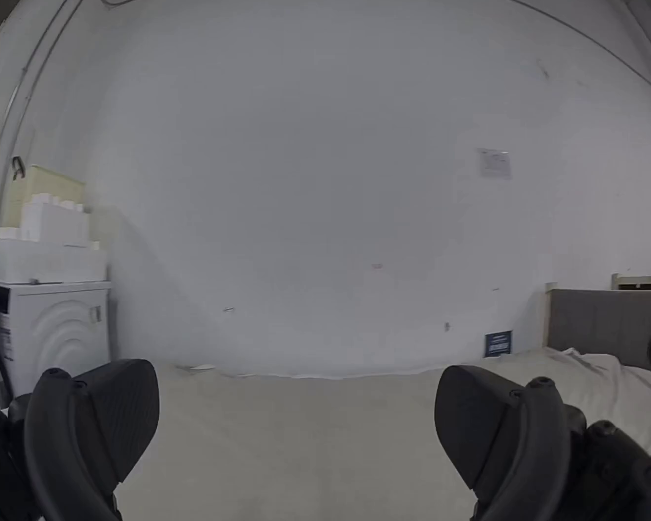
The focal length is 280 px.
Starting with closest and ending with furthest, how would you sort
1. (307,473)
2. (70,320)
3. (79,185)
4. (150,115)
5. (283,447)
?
(307,473) → (283,447) → (70,320) → (79,185) → (150,115)

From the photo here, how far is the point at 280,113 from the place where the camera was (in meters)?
1.227

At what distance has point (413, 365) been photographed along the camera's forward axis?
1.188m

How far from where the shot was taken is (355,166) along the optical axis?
4.027ft

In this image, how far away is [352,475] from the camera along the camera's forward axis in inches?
18.60

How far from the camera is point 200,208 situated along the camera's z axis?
1196mm

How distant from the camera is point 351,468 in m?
0.499

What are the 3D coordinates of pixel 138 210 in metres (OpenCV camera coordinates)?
(-0.946, -0.243, 1.187)

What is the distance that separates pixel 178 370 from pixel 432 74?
75.86 inches

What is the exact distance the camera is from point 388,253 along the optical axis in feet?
3.982

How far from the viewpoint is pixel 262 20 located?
1.253 metres

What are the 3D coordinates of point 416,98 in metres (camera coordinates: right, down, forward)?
(0.495, -0.835, 1.257)

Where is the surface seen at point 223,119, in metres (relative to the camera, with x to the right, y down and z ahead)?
(-0.506, -0.708, 1.217)

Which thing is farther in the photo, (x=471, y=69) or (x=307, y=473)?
(x=471, y=69)

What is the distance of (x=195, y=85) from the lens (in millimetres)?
1222

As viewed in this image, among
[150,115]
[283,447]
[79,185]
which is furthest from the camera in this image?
[150,115]

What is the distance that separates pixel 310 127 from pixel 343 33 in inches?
27.62

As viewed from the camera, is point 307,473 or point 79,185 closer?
point 307,473

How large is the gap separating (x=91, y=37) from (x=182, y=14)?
986 mm

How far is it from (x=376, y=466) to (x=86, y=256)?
133.3cm

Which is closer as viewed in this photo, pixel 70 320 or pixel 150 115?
pixel 70 320

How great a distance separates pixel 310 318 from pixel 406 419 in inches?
23.95

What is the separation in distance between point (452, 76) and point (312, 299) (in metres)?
1.459
